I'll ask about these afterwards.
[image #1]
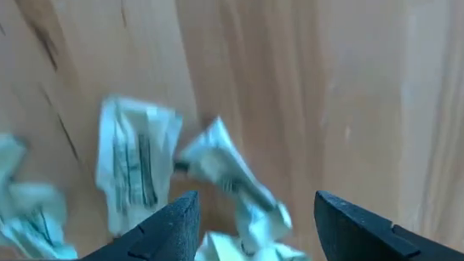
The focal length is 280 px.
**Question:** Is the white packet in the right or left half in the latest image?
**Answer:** left

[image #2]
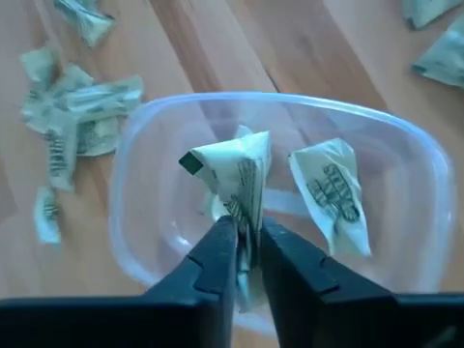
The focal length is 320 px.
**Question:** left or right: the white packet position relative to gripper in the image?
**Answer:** right

